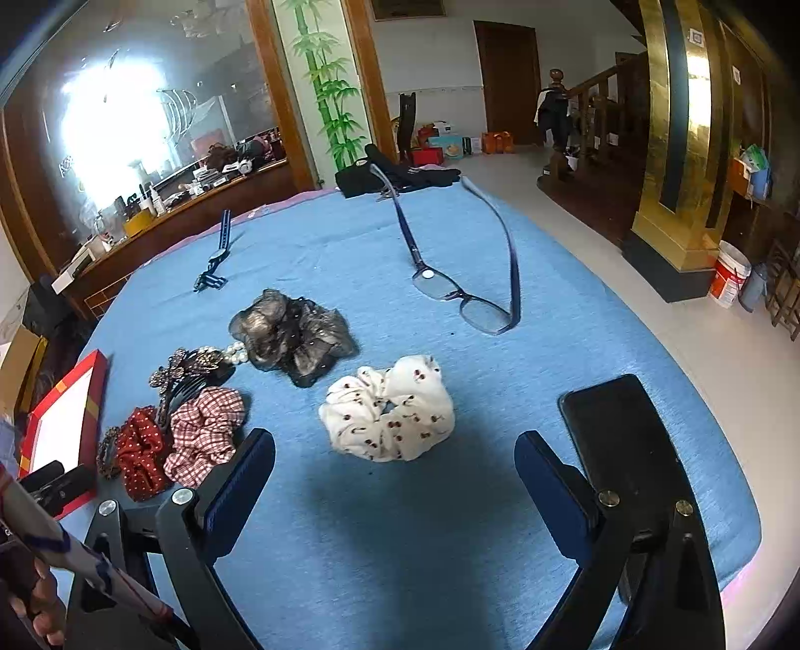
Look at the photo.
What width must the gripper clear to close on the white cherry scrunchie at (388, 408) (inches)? 3.3 in
